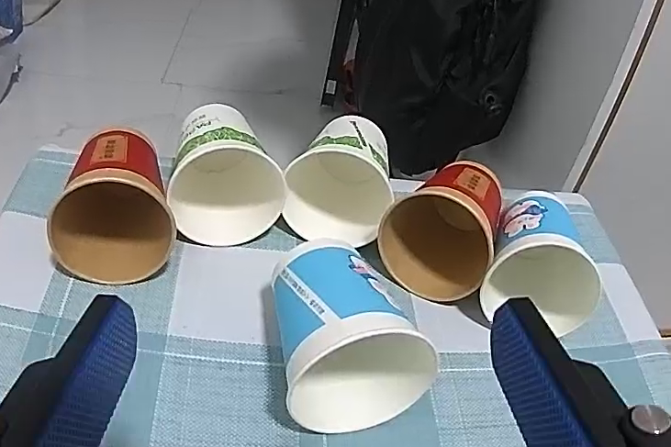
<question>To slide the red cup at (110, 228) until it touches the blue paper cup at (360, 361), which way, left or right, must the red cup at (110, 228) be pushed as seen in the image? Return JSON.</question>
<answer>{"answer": "right"}</answer>
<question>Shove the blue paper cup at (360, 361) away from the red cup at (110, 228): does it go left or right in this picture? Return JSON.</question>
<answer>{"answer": "right"}</answer>
